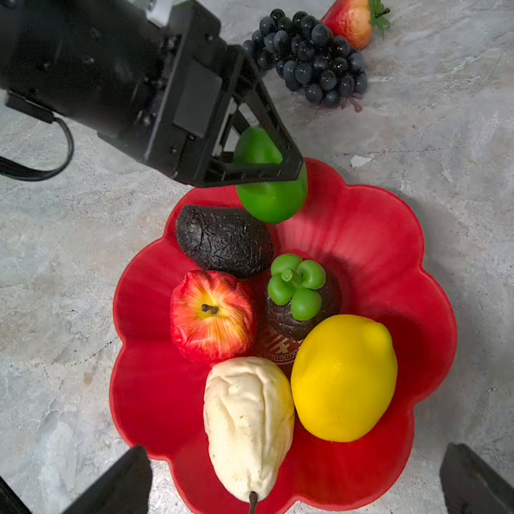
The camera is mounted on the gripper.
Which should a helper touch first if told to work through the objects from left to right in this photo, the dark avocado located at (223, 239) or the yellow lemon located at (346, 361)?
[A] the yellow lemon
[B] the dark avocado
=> [B] the dark avocado
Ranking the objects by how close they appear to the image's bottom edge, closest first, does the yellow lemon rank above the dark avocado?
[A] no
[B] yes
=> [B] yes
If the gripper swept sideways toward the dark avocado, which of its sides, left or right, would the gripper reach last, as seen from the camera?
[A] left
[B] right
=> [A] left
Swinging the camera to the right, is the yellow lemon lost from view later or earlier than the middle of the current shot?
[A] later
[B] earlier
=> [A] later
